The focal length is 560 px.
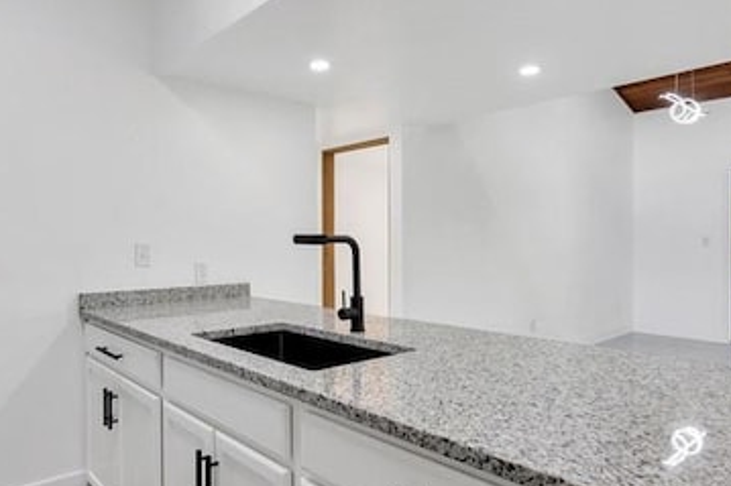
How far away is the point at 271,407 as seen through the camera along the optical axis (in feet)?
4.37

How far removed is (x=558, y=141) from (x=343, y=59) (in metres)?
4.04

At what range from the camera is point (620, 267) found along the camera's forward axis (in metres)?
7.21

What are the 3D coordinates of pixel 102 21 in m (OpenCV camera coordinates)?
(-1.27, -1.06, 2.63)

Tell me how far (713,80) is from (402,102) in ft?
14.7

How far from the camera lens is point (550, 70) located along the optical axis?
304 cm

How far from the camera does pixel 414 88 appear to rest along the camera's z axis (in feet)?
11.1

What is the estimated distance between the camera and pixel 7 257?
2.33 meters

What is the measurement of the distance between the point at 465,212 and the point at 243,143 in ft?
7.89

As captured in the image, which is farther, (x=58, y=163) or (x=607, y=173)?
(x=607, y=173)

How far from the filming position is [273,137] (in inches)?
130

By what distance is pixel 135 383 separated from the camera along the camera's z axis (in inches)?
79.5

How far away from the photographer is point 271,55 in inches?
102

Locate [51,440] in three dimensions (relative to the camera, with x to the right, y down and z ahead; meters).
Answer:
(-1.43, 0.90, 2.46)

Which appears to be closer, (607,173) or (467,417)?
(467,417)

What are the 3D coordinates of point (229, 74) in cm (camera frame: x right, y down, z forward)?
(-71, -86, 284)

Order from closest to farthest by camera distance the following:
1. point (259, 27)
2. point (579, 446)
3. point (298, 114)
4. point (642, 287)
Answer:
point (579, 446) → point (259, 27) → point (298, 114) → point (642, 287)

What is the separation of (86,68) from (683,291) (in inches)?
274

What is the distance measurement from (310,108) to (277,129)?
306mm

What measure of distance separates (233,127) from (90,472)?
1.89 metres

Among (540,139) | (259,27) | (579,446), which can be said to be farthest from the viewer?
(540,139)

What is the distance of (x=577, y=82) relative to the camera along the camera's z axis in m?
3.28
